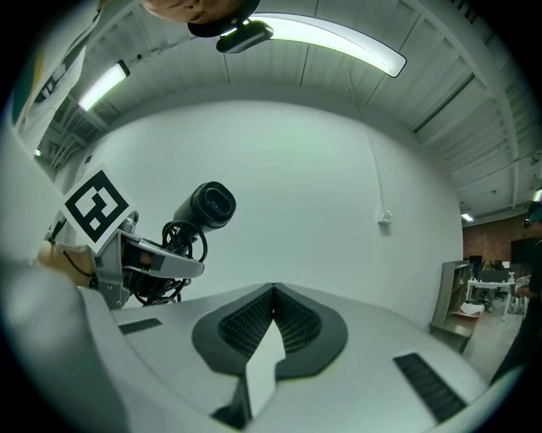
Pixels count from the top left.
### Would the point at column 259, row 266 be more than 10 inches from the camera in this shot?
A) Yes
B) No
A)

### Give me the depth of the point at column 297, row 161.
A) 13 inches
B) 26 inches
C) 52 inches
B)

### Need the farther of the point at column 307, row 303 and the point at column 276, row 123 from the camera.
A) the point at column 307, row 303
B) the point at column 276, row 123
B)

